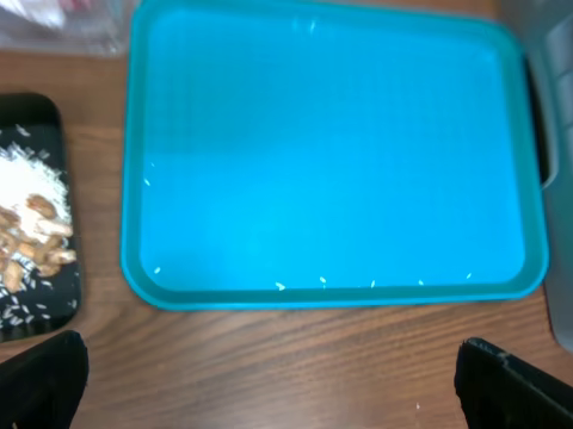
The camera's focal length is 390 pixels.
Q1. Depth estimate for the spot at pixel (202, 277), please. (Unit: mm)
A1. 336

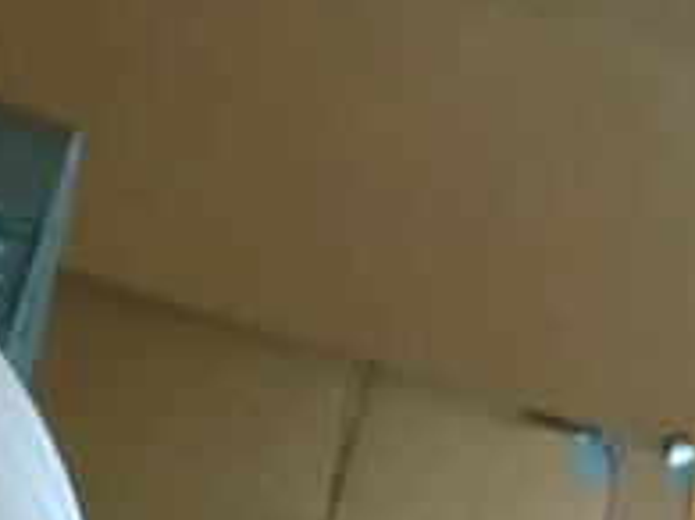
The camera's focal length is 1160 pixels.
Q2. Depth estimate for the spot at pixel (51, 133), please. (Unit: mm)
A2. 639

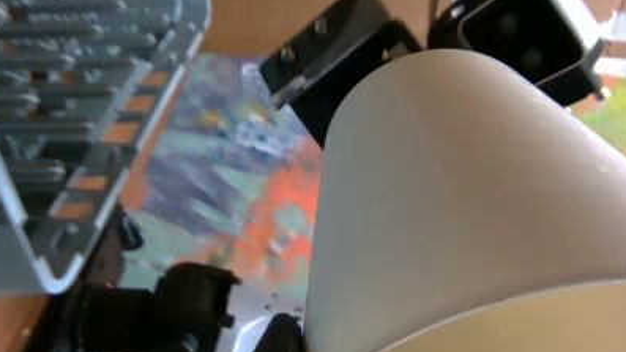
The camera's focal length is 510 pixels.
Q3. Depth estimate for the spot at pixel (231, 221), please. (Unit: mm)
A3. 1123

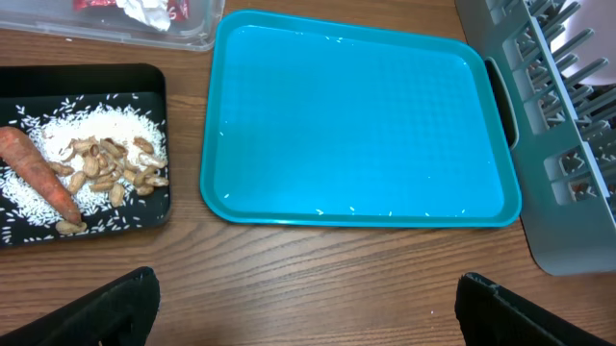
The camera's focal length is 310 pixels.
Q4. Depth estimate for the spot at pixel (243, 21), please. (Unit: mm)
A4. 437

